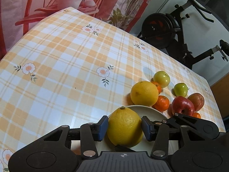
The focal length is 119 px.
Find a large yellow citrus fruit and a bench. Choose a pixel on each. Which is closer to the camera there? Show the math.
Large yellow citrus fruit: at (124, 127), depth ≈ 14.0 cm
Bench: at (63, 71), depth ≈ 21.6 cm
Comparison: 14.0 < 21.6
Answer: large yellow citrus fruit
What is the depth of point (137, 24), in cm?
142.2
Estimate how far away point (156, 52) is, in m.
0.467
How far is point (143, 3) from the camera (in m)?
0.768
